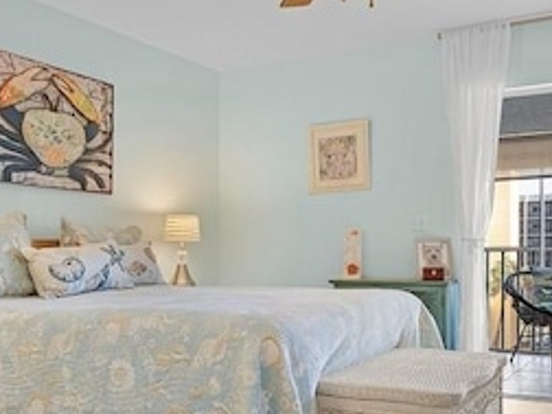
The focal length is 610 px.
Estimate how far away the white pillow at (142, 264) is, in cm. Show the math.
Edge pixels: (132, 243), (148, 285)
True span ≈ 27.2 cm
Apparent span = sqrt((148 - 132)^2 + (285 - 243)^2) = 45 px
Depth = focal length * true span / apparent span = 610 * 27.2 / 45 = 368.7 cm
